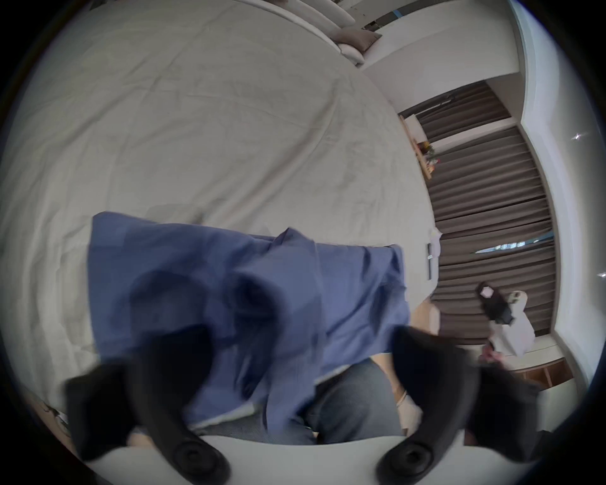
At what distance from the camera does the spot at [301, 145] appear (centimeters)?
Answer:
From the lens, the spot at [301, 145] is about 20.9 cm away.
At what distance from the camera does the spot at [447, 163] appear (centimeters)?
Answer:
From the lens, the spot at [447, 163] is about 221.0 cm away.
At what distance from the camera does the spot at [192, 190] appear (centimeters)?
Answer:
From the lens, the spot at [192, 190] is about 12.2 cm away.
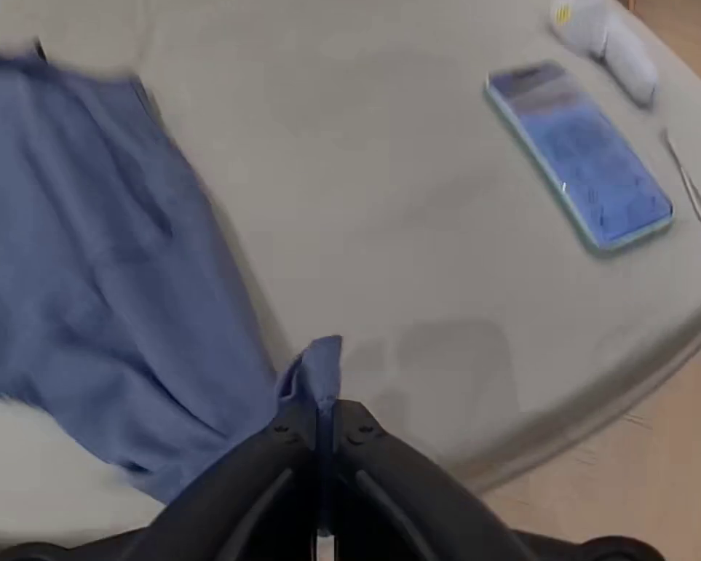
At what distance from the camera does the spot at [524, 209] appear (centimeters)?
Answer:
From the lens, the spot at [524, 209] is about 21.9 cm away.
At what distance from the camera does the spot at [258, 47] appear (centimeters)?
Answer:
From the lens, the spot at [258, 47] is about 29.2 cm away.
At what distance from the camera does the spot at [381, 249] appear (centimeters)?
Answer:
From the lens, the spot at [381, 249] is about 21.1 cm away.
